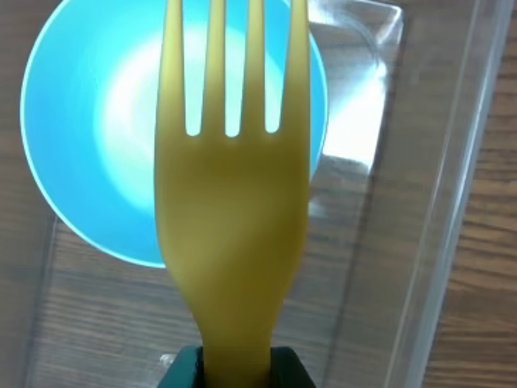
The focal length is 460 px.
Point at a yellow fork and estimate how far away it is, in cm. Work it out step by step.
Position in the image: (230, 180)
Opposite edges: (156, 213), (306, 213)
Apparent span = 306 - 156 = 150 px
Actual span ≈ 2.9 cm
Depth = focal length * actual span / apparent span = 460 * 2.9 / 150 = 8.9 cm
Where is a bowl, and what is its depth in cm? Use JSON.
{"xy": [91, 74], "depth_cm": 20.5}
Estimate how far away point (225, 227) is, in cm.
8.8
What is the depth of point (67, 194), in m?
0.187
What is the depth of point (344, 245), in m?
0.231
